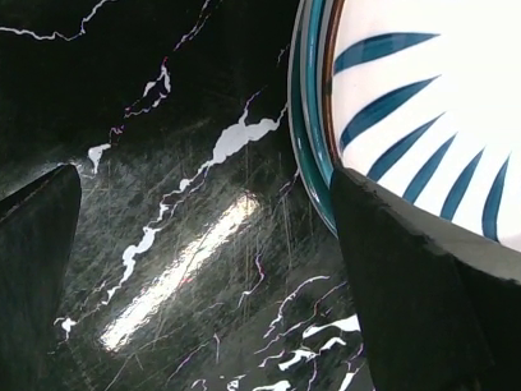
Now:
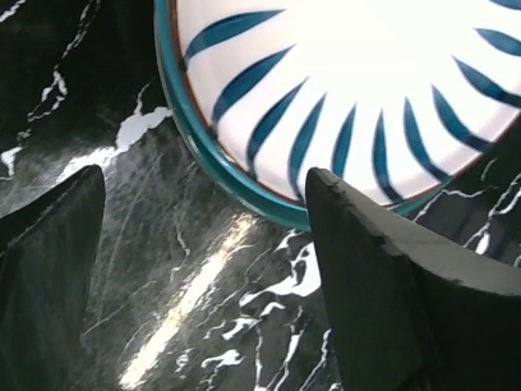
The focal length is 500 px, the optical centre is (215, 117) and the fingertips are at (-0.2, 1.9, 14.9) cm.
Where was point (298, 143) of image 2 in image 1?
[414, 184]
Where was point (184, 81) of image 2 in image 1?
[323, 96]
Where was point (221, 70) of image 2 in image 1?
[361, 92]
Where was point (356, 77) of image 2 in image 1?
[492, 119]
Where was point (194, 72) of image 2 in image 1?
[337, 89]
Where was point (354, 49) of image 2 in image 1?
[497, 87]
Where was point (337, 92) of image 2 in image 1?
[468, 134]
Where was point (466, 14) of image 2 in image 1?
out of view
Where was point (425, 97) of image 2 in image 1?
out of view
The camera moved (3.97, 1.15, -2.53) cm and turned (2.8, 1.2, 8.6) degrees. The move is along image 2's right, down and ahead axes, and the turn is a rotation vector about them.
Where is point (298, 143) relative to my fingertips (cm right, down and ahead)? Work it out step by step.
In image 1: (414, 184)
Lens distortion: small
Corrected for the turn = (414, 184) rotated by (-2.8, -1.2, -8.6) degrees = (413, 179)
Disparity in x = 413 - 298 = 115 px
Pixels from centre = 413 - 215 = 198 px
Depth = (focal length * move right - pixels from centre * move ahead) / disparity = (500 * 3.97 - 198 * (-2.53)) / 115 = (1985 - (-500.94)) / 115 = 2485.94 / 115 = 21.6 cm
Right of the camera = (x - centre x) * depth / focal length = (298 - 215) * 21.6 / 500 = 3.6 cm
Down from the camera = (y - centre y) * depth / focal length = (143 - 117) * 21.6 / 500 = 1.1 cm
From the fingertips = (right, down, depth) - fingertips = (3.6, 1.1, 21.6) - (-0.2, 1.9, 14.9) = (3.8, -0.8, 6.7) cm
If I closed now, would that point be between the fingertips? no
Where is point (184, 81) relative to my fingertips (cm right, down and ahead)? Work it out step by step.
In image 1: (323, 96)
Lens distortion: small
Corrected for the turn = (323, 96) rotated by (-2.8, -1.2, -8.6) degrees = (309, 105)
Disparity in x = 309 - 184 = 125 px
Pixels from centre = 309 - 215 = 94 px
Depth = (focal length * move right - pixels from centre * move ahead) / disparity = (500 * 3.97 - 94 * (-2.53)) / 125 = (1985 - (-237.82)) / 125 = 2222.82 / 125 = 17.8 cm
Right of the camera = (x - centre x) * depth / focal length = (184 - 215) * 17.8 / 500 = -1.1 cm
Down from the camera = (y - centre y) * depth / focal length = (81 - 117) * 17.8 / 500 = -1.3 cm
From the fingertips = (right, down, depth) - fingertips = (-1.1, -1.3, 17.8) - (-0.2, 1.9, 14.9) = (-0.9, -3.2, 2.9) cm
If I closed now, would that point be between the fingertips? no
